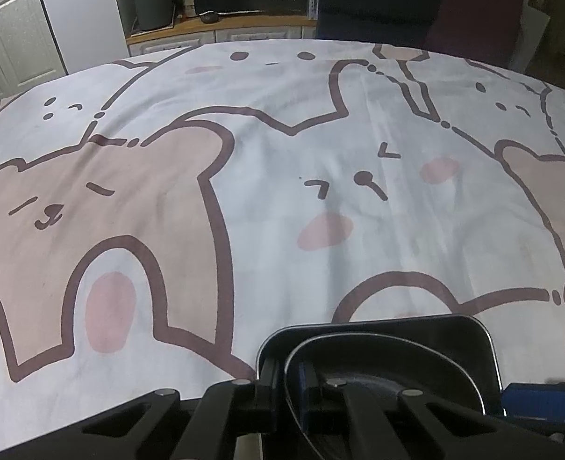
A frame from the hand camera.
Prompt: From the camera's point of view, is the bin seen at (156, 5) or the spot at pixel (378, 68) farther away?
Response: bin seen at (156, 5)

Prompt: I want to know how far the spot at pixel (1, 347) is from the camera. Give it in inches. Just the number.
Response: 8.1

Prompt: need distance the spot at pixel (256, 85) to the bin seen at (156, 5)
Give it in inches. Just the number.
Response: 69.4

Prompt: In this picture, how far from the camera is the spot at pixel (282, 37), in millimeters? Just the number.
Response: 1825

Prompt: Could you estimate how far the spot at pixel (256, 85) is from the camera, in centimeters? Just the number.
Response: 38.9

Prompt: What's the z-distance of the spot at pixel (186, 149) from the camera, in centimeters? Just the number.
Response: 32.2

